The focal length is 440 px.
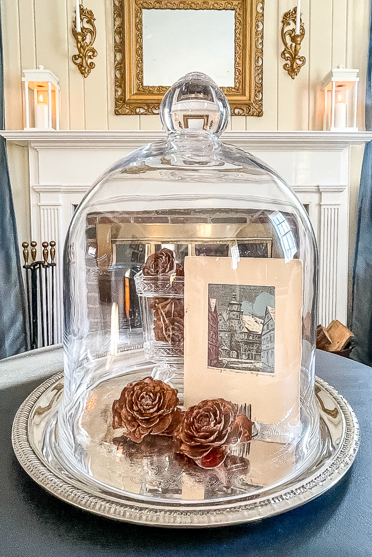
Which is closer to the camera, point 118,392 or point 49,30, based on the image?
point 118,392

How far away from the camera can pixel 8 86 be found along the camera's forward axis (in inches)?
83.7

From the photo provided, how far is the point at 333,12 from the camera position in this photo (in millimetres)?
2115

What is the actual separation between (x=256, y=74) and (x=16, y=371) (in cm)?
190

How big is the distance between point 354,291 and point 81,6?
1.85 metres

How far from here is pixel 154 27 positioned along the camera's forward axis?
6.74 ft

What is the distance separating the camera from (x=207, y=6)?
2043 mm

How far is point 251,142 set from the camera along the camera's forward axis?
2.05 m

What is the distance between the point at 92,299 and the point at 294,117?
1908 millimetres

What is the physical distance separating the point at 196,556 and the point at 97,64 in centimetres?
222

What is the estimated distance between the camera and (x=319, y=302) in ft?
7.13

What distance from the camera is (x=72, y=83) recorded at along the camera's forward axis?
6.96 feet

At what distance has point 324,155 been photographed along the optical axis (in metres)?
2.10

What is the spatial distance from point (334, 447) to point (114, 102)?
6.70 feet

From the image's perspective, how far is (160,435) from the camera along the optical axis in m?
0.42

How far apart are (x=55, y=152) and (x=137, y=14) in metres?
0.74

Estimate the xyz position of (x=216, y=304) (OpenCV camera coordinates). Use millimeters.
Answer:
(31, 27, 458)

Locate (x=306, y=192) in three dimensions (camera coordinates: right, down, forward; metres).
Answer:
(0.57, -0.41, 2.12)

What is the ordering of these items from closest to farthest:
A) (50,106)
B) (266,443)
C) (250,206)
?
1. (266,443)
2. (250,206)
3. (50,106)

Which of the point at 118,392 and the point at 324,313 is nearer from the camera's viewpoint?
the point at 118,392

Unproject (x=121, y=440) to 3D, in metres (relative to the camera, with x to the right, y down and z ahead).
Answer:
(-0.06, 0.15, 0.42)

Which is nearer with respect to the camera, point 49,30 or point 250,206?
point 250,206

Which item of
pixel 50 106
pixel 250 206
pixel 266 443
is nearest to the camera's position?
pixel 266 443
